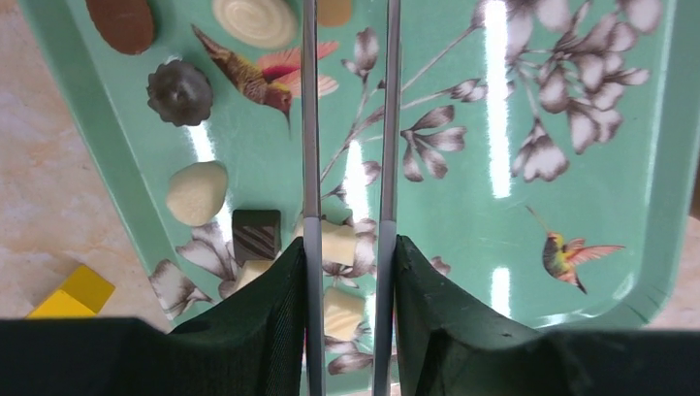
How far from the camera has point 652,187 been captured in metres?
0.245

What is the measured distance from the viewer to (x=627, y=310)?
0.911 ft

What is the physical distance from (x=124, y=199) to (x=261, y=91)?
0.092 m

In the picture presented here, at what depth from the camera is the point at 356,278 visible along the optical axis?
0.261 meters

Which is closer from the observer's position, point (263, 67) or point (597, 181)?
point (263, 67)

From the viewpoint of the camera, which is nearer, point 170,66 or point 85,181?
point 170,66

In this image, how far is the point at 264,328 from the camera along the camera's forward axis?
2.87 inches

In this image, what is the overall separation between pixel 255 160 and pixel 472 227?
5.19 inches

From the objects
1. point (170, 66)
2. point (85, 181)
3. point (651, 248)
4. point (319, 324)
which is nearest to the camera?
point (319, 324)

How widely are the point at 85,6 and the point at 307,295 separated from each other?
179 mm

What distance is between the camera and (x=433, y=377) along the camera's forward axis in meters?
0.066

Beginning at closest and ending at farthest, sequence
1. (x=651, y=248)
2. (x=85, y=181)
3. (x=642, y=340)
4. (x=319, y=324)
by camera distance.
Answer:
(x=642, y=340)
(x=319, y=324)
(x=85, y=181)
(x=651, y=248)

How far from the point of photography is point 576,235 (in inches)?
10.09

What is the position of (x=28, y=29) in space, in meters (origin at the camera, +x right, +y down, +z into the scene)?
(-0.153, -0.080, 0.196)

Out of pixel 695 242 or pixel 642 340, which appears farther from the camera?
pixel 695 242

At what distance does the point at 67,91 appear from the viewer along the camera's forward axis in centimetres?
19.3

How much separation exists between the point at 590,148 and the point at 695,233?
10.6cm

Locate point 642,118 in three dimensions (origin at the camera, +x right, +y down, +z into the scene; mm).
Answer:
(160, -43, 226)

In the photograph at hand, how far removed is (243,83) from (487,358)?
191 millimetres

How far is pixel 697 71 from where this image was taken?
0.684 ft

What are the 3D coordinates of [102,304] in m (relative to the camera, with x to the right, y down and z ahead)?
(-0.146, 0.062, 0.245)

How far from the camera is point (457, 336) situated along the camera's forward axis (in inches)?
2.56

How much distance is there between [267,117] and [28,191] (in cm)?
14.2
